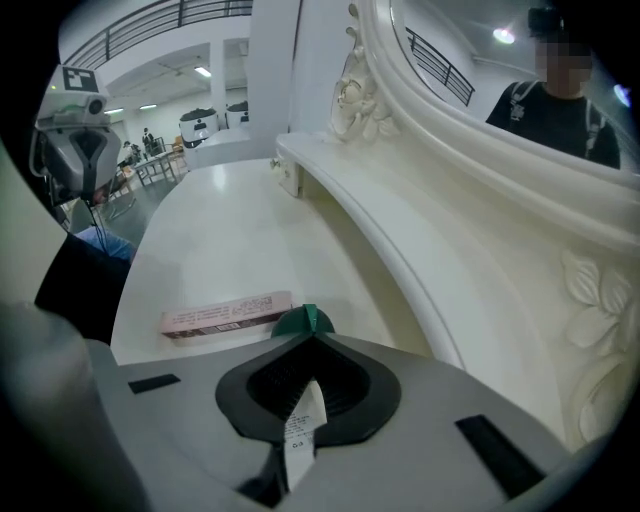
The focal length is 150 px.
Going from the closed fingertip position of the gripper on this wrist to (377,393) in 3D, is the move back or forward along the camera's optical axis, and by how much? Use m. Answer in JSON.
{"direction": "back", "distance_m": 0.065}

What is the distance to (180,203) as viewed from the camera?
248 mm

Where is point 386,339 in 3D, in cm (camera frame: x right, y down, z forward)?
(7.0, 8.4, 13.5)

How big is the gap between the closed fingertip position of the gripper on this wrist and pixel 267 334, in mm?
49

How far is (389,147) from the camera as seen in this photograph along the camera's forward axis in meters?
0.179

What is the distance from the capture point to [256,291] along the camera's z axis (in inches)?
6.10

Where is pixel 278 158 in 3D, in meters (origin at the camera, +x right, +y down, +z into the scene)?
(-0.085, -0.216, 0.289)

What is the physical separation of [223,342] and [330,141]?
1.242ft

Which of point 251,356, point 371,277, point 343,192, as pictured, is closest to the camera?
point 251,356

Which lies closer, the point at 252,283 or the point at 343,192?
the point at 343,192

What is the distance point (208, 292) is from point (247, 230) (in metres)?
0.106

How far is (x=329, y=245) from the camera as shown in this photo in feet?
0.690

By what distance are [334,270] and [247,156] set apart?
3.437 feet

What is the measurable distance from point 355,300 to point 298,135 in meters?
0.375

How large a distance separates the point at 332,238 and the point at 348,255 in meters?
0.037

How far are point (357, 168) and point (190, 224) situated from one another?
0.277 m

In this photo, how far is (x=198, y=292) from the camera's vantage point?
0.468 feet

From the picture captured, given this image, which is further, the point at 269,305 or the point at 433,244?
the point at 269,305

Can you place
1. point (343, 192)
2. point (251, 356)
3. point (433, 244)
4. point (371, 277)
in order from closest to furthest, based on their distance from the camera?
point (251, 356) → point (433, 244) → point (343, 192) → point (371, 277)

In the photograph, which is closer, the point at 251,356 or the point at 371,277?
the point at 251,356

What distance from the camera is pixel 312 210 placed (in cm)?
26.0

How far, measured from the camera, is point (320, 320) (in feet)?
0.411

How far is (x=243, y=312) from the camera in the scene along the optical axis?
0.123 m

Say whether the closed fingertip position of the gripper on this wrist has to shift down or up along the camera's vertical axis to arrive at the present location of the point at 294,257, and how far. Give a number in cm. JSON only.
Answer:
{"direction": "up", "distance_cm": 5.3}

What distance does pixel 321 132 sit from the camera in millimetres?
315

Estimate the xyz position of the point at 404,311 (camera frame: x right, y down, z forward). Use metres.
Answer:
(0.101, 0.062, 0.156)

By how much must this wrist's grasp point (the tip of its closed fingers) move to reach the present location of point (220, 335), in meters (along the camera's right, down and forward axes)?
(-0.085, 0.021, 0.013)
